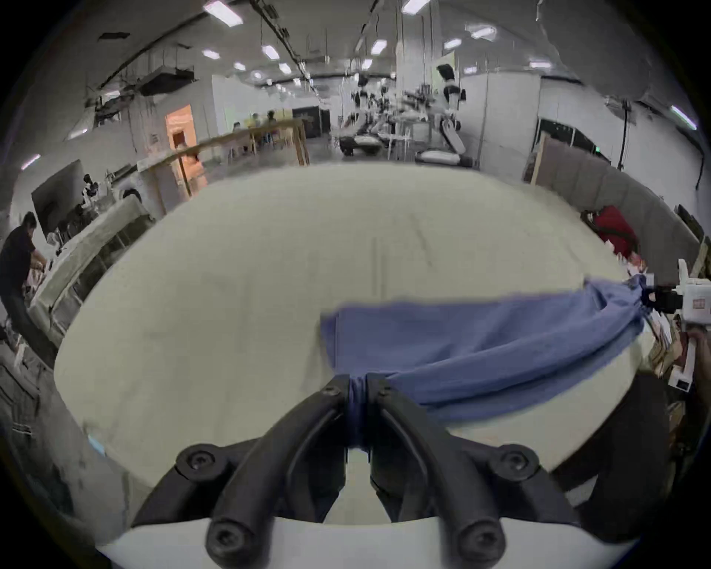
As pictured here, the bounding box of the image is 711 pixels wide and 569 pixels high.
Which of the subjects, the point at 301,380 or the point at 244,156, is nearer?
the point at 301,380

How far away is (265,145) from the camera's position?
521.5 centimetres

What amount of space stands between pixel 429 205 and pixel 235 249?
47.6 cm

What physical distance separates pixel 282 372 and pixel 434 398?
14.9cm

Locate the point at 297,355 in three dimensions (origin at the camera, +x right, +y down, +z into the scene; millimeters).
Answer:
(-63, 76, 214)

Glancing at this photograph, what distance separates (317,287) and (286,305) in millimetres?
50

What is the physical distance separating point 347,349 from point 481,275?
245 mm

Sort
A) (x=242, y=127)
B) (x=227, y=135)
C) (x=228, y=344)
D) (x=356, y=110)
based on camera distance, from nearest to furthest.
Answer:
(x=228, y=344) < (x=227, y=135) < (x=356, y=110) < (x=242, y=127)

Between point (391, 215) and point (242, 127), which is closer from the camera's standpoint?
point (391, 215)

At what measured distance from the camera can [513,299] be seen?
244 millimetres

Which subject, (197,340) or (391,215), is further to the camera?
(391,215)

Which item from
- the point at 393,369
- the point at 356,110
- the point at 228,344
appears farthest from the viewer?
the point at 356,110

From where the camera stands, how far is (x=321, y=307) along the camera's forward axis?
0.26 m

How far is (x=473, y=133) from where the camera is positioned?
8.371 feet

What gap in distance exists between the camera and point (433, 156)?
2075 mm

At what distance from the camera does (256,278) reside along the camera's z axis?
31.0 cm

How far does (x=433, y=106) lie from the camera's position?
160.8 cm

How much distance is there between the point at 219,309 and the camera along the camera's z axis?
264mm

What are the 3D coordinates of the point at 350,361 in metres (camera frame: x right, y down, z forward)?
(-0.005, 0.068, 0.180)

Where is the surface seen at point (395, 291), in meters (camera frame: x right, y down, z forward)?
(0.052, 0.009, 0.275)

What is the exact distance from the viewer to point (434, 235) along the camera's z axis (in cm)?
38.5

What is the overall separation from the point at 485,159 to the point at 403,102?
1579mm

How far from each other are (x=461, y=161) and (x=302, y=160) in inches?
72.40
